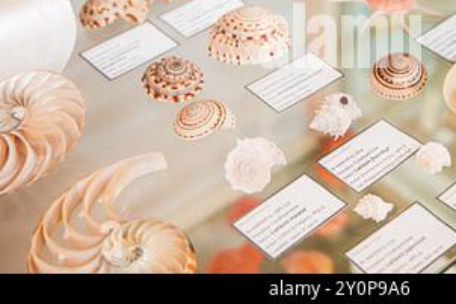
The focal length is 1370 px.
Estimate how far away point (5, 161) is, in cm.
108.2
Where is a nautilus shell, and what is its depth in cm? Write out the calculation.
Position in the image: (107, 230)
Edge pixels: (35, 232), (183, 232)
Size in pixels = 183 - 35 = 148 px
Physical size ≈ 11.5 cm
Distance from the camera = focal length × physical size / size in pixels = 1370 × 11.5 / 148 = 106.5 cm
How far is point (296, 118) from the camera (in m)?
1.170
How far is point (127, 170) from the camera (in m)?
1.124
